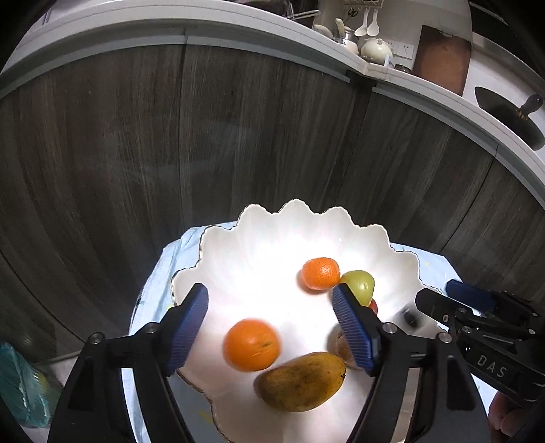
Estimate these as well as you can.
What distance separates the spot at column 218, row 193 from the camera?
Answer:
About 39.0 centimetres
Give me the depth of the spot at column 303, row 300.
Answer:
About 23.1 centimetres
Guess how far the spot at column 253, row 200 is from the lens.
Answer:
About 46.6 centimetres
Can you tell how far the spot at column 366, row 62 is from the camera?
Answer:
About 35.0 centimetres
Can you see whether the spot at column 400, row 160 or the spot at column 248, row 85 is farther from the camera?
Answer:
The spot at column 400, row 160
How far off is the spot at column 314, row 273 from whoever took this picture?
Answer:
About 21.8 centimetres
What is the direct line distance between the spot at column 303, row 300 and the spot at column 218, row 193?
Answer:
About 26.1 centimetres
